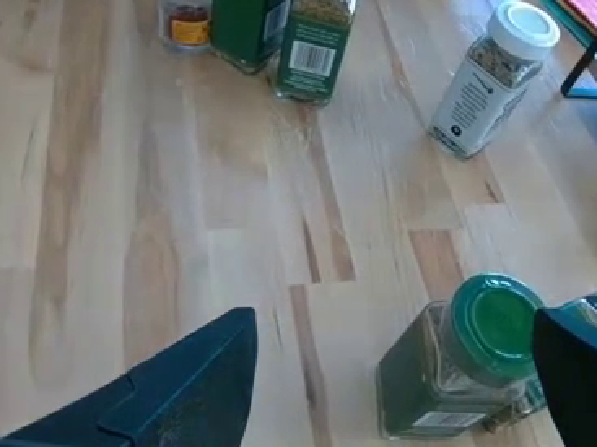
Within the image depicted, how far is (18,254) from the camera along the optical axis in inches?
11.64

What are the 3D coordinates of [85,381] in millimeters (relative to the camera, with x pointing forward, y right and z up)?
(264, -103, -77)

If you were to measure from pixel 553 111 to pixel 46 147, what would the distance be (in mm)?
405

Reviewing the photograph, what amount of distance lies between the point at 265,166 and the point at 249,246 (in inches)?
2.55

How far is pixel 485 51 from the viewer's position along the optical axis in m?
0.34

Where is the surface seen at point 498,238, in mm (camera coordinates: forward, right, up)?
(362, 142, -10)

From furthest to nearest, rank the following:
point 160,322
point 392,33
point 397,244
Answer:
point 392,33 > point 397,244 > point 160,322

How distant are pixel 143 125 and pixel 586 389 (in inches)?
13.04

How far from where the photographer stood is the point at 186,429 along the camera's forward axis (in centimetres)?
7.3

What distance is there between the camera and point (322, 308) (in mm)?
308

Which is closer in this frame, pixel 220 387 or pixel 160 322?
pixel 220 387

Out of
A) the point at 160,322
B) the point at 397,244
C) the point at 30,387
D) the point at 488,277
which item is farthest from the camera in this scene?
the point at 397,244

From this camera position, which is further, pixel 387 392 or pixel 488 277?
pixel 387 392

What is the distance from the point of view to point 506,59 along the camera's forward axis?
0.33 metres

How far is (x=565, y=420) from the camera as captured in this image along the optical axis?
0.09 meters

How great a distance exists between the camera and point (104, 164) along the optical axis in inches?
13.35

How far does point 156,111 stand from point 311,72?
110 mm

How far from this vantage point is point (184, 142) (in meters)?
0.36

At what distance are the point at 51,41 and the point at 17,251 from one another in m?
0.17

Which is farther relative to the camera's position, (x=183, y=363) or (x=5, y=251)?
(x=5, y=251)

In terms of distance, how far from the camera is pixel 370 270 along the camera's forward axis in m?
0.33

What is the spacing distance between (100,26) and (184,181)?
0.16m

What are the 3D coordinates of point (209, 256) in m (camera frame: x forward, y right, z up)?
(0.314, -0.051, -0.019)
